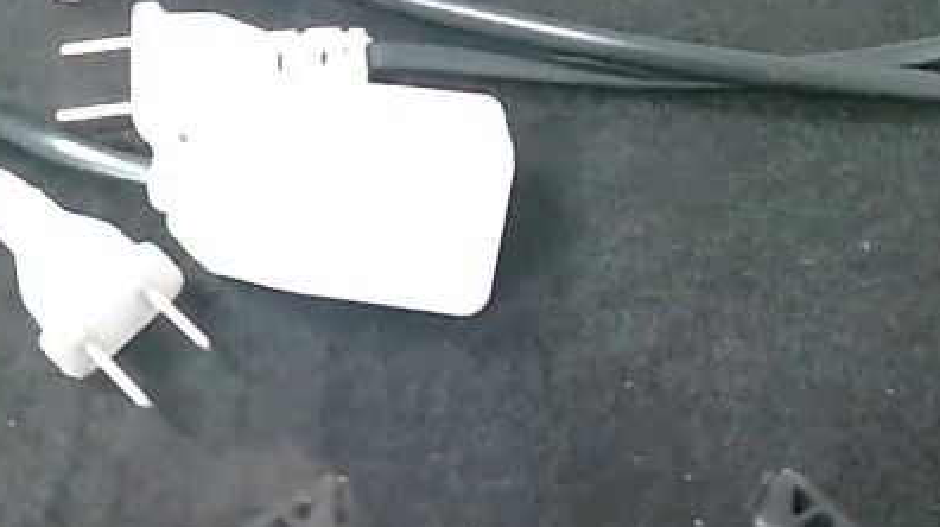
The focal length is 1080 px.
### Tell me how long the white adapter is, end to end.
Along its longest axis, the white adapter measures 5.8 cm.

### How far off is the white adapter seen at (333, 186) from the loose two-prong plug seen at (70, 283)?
The real-world distance between the loose two-prong plug and the white adapter is approximately 4.6 cm.

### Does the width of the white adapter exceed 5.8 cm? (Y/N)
N

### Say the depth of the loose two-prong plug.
Measured from the camera, the loose two-prong plug is 17.3 cm away.

